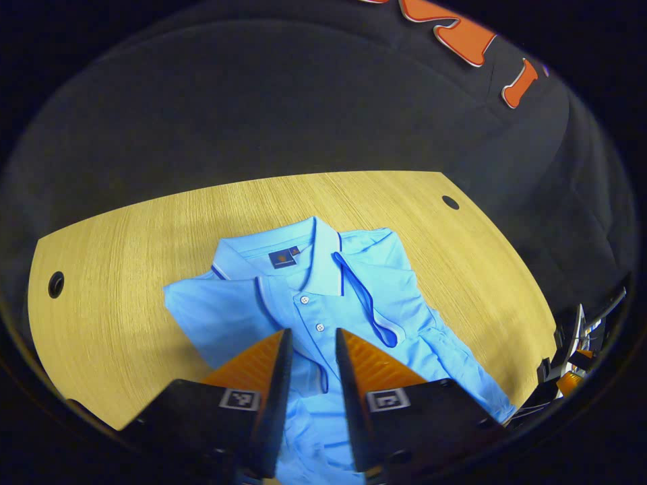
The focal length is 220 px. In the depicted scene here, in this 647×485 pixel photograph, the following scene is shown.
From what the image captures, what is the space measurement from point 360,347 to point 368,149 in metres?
0.384

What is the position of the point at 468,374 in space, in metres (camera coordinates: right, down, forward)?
(0.196, 0.196, 0.183)

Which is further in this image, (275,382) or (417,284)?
(417,284)

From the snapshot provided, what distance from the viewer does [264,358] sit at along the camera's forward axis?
0.101 meters

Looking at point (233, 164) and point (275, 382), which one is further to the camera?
point (233, 164)

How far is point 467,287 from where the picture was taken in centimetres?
29.0

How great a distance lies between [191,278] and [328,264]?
16.1 centimetres

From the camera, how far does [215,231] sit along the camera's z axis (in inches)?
10.50

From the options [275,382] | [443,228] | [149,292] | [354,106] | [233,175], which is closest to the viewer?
[275,382]

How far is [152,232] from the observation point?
0.239 meters

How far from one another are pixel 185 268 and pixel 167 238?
0.217 feet

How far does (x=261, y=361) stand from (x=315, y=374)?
0.102 metres

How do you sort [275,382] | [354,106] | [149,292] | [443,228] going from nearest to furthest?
[275,382]
[149,292]
[354,106]
[443,228]

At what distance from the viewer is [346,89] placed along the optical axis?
229mm

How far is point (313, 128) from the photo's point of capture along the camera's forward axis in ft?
0.934

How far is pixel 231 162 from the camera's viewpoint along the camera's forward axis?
0.290 m

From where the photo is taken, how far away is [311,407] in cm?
14.8

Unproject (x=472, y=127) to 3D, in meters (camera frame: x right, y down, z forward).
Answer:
(0.357, -0.311, 0.349)

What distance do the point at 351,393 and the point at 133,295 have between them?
261mm

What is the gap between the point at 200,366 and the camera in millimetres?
153

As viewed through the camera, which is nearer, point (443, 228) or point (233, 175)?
point (233, 175)

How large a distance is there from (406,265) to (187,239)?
304 mm

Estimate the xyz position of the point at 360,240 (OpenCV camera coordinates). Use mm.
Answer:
(52, -3, 295)
